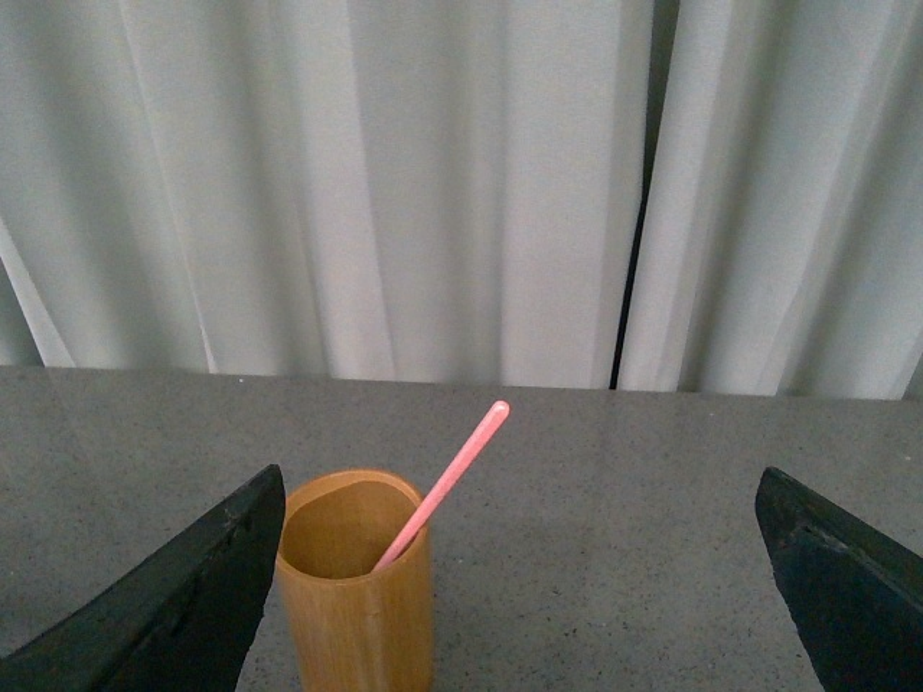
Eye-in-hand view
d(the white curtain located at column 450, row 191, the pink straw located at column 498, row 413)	14 inches
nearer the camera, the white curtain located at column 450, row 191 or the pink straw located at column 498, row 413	the pink straw
